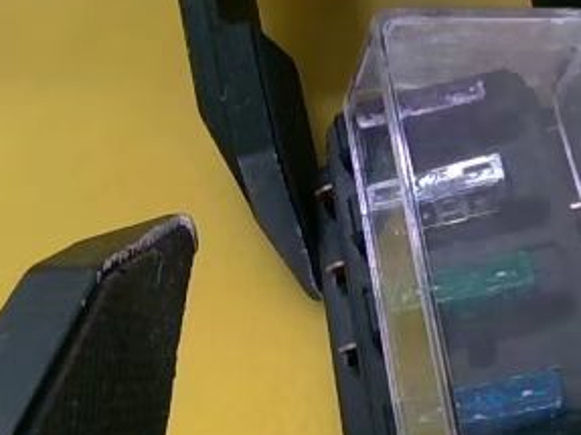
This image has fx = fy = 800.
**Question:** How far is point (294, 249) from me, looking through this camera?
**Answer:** About 144 mm

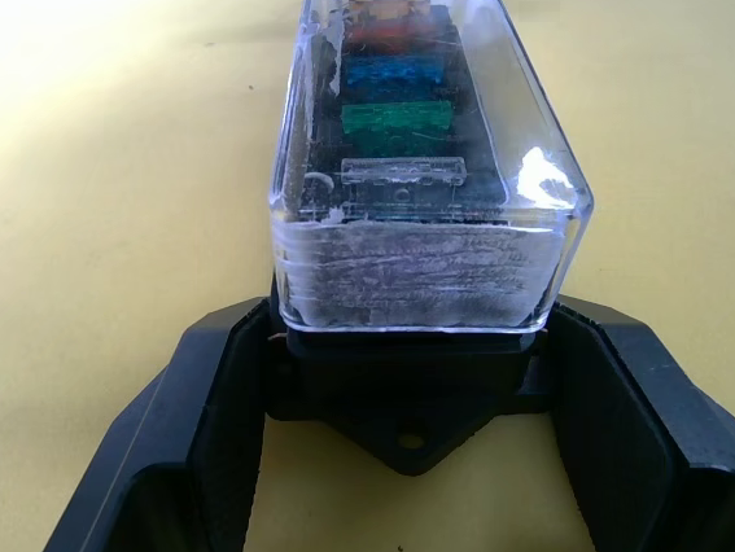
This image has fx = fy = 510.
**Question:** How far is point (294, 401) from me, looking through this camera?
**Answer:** About 86 mm

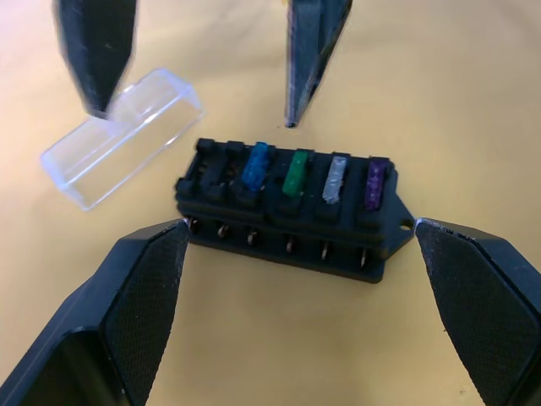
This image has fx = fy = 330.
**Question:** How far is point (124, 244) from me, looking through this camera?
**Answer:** About 73 mm

